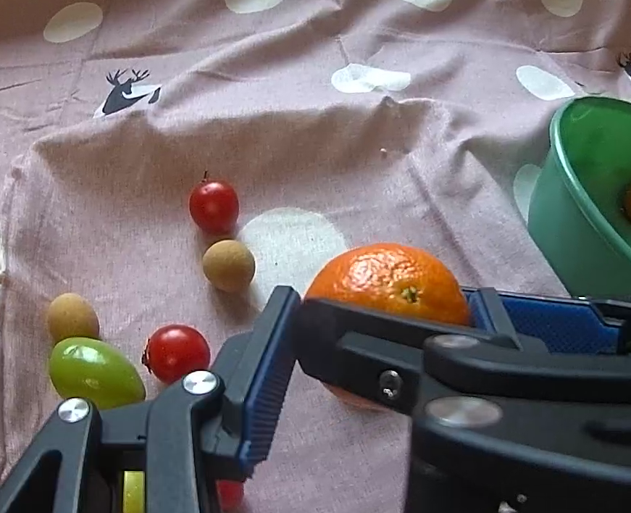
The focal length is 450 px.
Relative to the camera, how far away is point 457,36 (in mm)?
417

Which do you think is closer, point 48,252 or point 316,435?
point 316,435

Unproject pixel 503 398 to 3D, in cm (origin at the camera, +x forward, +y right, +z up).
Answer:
(5.1, 2.3, -1.9)

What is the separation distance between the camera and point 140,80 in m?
0.32

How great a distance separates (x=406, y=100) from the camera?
0.29 m

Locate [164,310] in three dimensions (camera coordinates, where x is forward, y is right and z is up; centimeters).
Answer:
(21.8, -7.8, -2.9)

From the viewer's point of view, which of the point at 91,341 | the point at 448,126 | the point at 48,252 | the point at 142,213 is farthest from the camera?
the point at 448,126

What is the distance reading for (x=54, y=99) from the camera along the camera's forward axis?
0.979 feet

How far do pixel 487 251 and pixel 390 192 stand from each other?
0.242 feet

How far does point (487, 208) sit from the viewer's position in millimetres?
238

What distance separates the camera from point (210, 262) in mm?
216

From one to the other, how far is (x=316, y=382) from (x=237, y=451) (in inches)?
5.29

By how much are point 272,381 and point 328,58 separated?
33.4 centimetres

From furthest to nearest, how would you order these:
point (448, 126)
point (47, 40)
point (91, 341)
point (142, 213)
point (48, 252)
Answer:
point (47, 40) > point (448, 126) > point (142, 213) > point (48, 252) > point (91, 341)

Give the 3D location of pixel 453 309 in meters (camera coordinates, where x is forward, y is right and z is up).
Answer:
(0.107, 0.034, -0.014)

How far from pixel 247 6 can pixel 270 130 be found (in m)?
0.20

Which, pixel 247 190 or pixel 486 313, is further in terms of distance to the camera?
pixel 247 190

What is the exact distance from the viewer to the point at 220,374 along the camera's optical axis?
3.60 inches

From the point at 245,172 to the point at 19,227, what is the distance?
139 millimetres

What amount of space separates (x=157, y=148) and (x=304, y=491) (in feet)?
0.65

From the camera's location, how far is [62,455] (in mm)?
64

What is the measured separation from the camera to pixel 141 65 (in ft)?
1.10

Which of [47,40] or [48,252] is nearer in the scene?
[48,252]
